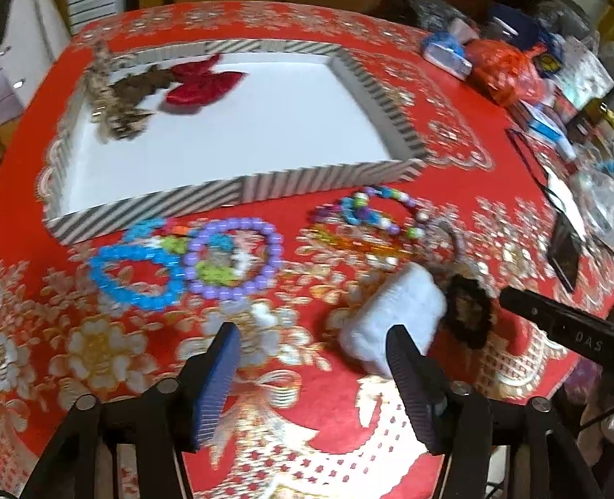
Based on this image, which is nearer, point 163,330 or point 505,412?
point 505,412

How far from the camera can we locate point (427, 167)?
1.004ft

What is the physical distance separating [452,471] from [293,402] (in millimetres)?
139

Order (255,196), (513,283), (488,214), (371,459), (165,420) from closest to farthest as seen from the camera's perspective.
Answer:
(165,420)
(371,459)
(255,196)
(513,283)
(488,214)

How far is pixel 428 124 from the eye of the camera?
0.354m

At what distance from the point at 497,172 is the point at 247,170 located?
1.154 ft

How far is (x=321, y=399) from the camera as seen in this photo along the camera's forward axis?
0.570 feet

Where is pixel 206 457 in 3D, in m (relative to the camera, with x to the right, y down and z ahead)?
(-0.063, 0.126, 0.139)

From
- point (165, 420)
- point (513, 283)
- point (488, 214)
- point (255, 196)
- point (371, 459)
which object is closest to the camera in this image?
point (165, 420)

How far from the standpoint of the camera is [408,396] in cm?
8.6

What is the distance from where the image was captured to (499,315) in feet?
0.790

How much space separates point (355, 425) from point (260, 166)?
0.215 meters

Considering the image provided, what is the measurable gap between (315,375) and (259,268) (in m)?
0.083

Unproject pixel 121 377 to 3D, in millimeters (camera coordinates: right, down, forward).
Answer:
(-119, 80, 147)

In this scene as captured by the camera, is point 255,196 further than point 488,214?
No

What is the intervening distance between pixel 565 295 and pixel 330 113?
395mm

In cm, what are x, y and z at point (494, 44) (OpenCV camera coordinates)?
(41.1, -46.3, 43.4)

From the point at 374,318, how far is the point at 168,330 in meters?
0.130

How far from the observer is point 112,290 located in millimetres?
168

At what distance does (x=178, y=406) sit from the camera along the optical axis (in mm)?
71

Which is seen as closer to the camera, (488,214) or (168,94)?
(168,94)

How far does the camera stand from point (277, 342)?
184mm

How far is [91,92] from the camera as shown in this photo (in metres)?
0.215
